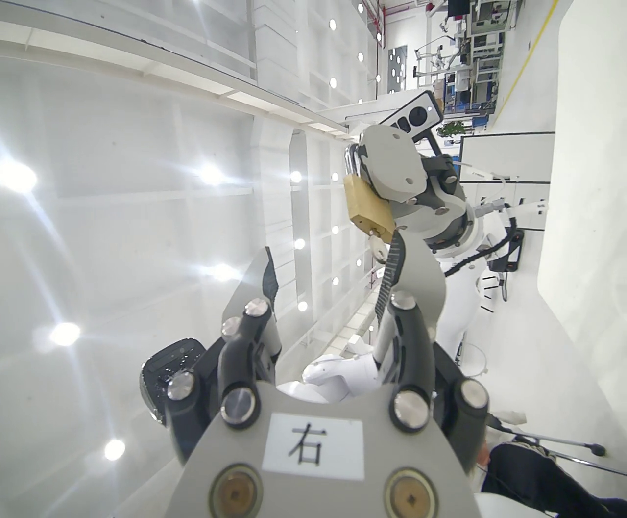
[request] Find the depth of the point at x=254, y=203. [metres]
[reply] 3.901 m.
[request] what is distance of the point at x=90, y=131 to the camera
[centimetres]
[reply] 213.9 cm.
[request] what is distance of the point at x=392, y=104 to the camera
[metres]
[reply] 4.616 m.
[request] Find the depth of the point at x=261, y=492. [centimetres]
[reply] 5.0 cm.
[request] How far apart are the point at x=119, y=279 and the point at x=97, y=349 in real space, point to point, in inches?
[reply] 31.2 in.
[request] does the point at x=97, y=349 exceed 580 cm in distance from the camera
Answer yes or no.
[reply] No.
